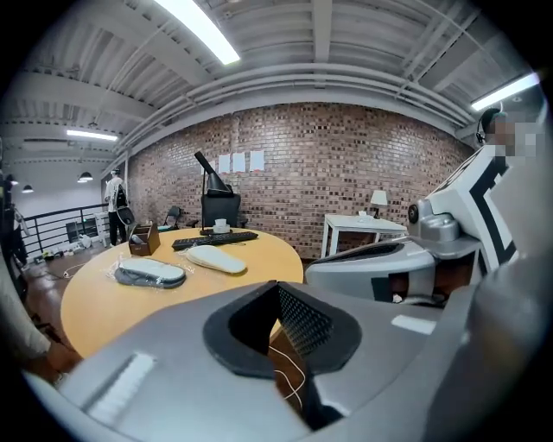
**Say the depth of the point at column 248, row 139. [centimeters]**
About 179.0cm.

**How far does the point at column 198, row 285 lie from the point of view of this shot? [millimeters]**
About 318mm.

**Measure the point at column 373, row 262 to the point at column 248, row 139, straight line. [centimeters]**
About 217.1cm.

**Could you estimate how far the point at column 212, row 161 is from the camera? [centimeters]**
About 196.9cm.

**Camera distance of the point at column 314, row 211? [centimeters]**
About 176.4cm.

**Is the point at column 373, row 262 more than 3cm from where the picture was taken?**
Yes.

